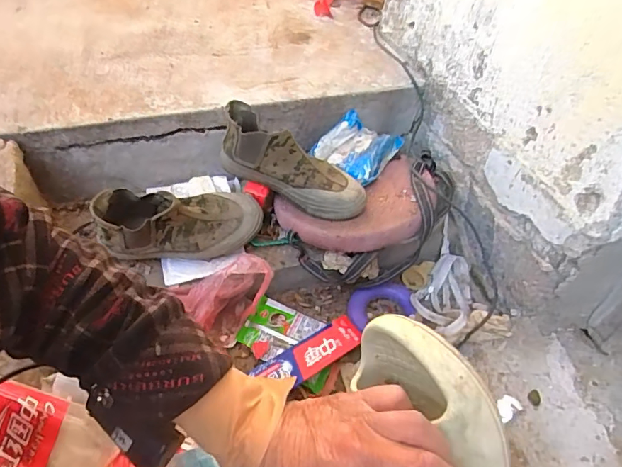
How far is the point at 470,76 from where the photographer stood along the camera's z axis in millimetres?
709

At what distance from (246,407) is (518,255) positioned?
1.712ft

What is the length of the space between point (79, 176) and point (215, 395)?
572mm

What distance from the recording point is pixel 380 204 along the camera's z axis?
0.72 m

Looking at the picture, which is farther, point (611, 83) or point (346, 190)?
point (346, 190)

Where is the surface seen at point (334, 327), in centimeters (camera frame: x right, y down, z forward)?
(3.0, 13.2, 67.8)

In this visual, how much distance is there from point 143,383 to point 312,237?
442mm

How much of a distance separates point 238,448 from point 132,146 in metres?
0.56

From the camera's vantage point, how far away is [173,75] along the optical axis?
0.79m

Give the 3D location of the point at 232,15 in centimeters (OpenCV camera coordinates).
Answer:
(-17.4, -47.3, 99.6)

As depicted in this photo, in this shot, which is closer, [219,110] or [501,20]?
[501,20]

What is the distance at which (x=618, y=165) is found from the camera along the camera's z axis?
515 millimetres

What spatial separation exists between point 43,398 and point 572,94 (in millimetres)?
654

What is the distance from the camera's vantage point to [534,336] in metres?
0.68

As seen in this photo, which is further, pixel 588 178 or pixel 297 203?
pixel 297 203

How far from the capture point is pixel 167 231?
650 mm

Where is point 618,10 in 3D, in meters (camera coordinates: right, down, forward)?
(0.298, -0.218, 0.483)

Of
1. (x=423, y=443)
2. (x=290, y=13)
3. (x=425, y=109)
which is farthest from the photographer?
(x=290, y=13)

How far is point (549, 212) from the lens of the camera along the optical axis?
0.61 meters

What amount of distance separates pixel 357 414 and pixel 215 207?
1.510 ft

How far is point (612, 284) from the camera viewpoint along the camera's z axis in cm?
62.3

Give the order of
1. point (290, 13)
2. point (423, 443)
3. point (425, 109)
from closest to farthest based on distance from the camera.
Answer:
point (423, 443), point (425, 109), point (290, 13)

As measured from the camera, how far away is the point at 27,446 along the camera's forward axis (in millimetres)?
443
